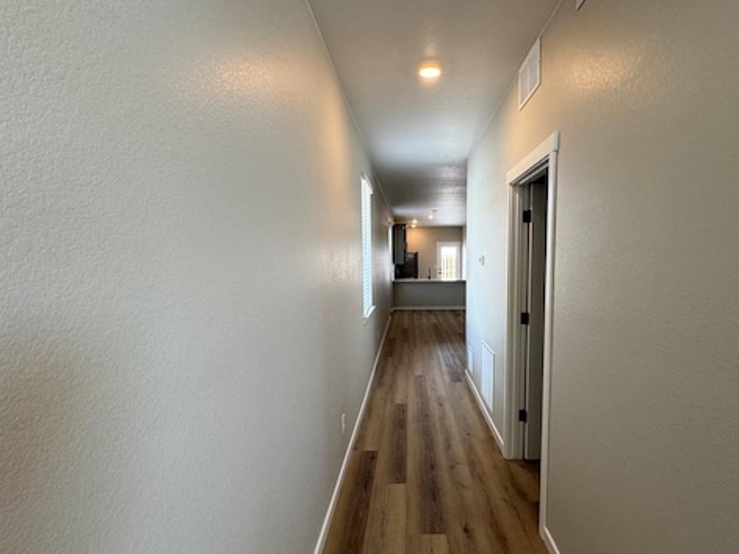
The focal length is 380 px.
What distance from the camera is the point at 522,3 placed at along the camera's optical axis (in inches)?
67.1

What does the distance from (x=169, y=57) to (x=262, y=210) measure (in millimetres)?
487

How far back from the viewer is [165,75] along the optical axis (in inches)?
30.5

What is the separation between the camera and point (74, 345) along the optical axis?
0.56 metres

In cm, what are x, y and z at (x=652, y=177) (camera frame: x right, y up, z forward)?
(85, 29, 105)

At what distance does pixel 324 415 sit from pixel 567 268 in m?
1.43

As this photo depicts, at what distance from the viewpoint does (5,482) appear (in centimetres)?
47

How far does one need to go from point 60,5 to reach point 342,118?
7.38ft

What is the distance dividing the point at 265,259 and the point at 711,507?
54.4 inches

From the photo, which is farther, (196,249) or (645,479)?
(645,479)

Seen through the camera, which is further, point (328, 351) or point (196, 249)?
point (328, 351)

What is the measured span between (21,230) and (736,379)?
1292 millimetres

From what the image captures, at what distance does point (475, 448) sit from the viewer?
2.83 m

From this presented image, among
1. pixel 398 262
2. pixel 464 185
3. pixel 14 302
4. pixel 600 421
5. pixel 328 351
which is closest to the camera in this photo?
pixel 14 302

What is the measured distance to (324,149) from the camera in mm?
2147

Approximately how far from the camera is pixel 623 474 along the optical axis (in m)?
1.15

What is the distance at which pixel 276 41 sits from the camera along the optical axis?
1.38 metres

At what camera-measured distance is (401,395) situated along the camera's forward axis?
4063 millimetres

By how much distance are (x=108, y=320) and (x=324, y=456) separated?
5.41 ft

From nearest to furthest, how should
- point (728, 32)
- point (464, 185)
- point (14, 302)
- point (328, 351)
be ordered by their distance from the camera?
point (14, 302) → point (728, 32) → point (328, 351) → point (464, 185)

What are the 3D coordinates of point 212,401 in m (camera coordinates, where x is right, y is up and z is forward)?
(-0.36, -0.29, 0.91)

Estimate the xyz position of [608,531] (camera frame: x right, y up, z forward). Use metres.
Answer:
(0.87, -0.93, 1.23)

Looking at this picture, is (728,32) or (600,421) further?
(600,421)
